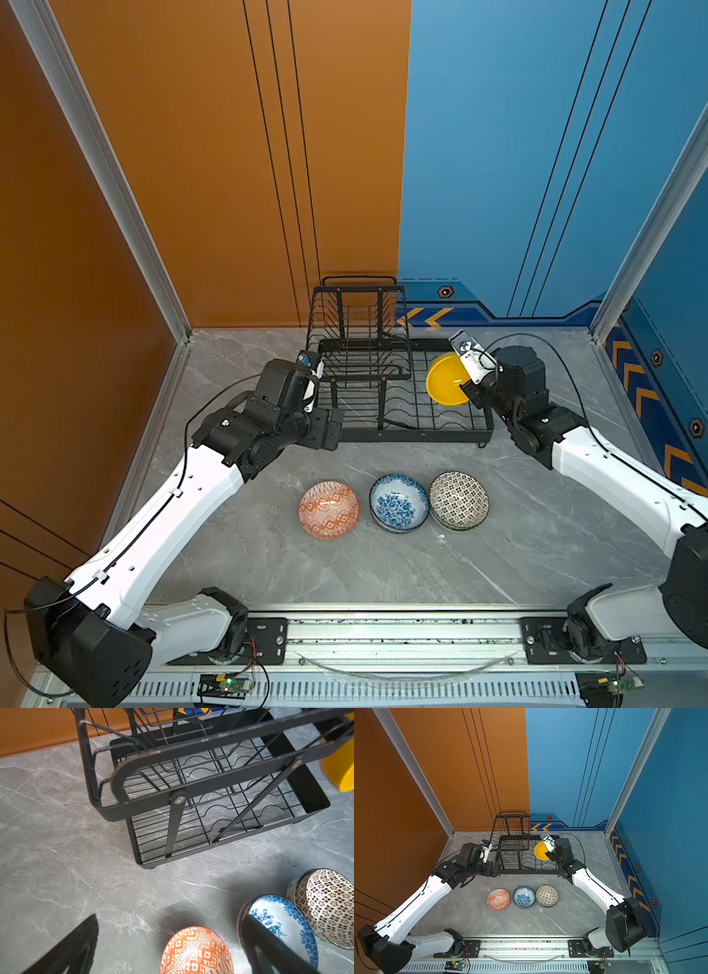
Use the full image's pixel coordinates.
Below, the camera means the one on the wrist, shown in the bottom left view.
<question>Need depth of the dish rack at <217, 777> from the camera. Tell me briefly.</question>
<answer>Depth: 10.0 cm.</answer>
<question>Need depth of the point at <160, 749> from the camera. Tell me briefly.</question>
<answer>Depth: 6.8 cm.</answer>
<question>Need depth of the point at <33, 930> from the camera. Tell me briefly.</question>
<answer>Depth: 28.0 cm.</answer>
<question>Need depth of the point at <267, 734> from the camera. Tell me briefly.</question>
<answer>Depth: 7.9 cm.</answer>
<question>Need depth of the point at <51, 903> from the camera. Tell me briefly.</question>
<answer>Depth: 29.4 cm.</answer>
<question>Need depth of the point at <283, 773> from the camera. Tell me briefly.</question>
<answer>Depth: 12.4 cm.</answer>
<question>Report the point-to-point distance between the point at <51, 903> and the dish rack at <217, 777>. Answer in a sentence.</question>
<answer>My estimate is 37.7 cm.</answer>
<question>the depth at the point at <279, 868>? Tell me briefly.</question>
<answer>Roughly 34.9 cm.</answer>
